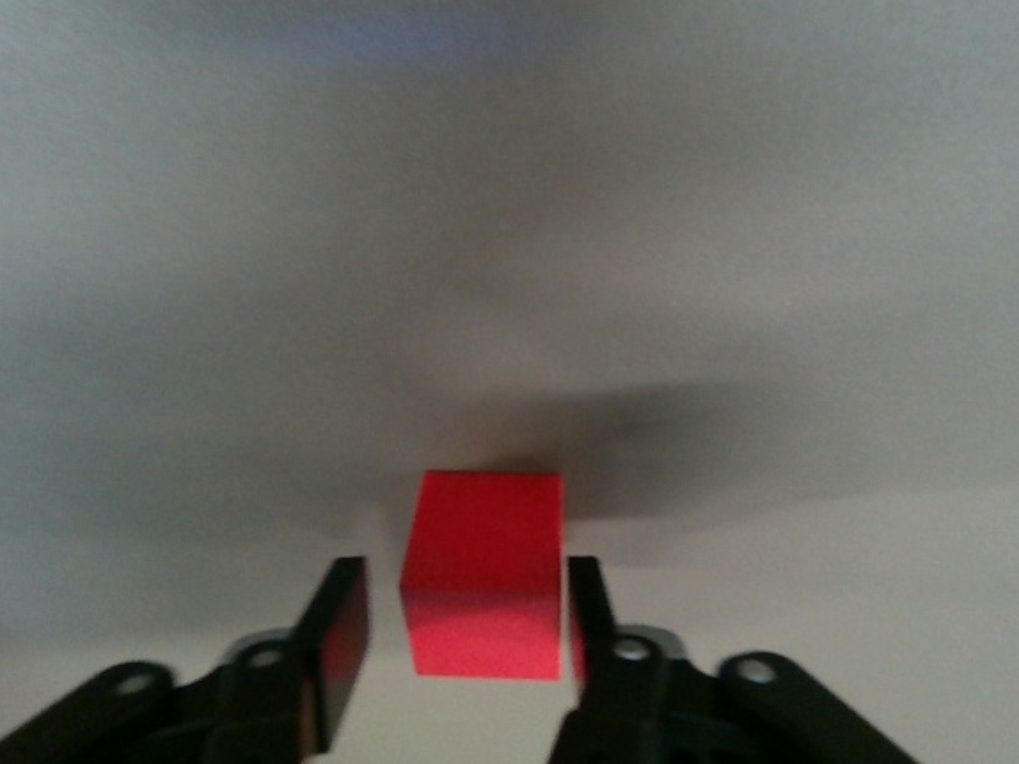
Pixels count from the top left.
<question>Verify: width of the red cube > 2 cm?</question>
<answer>Yep.</answer>
<question>Please tell me the depth of the red cube as seen from the camera. A rough figure will do.</question>
<answer>14 cm.</answer>
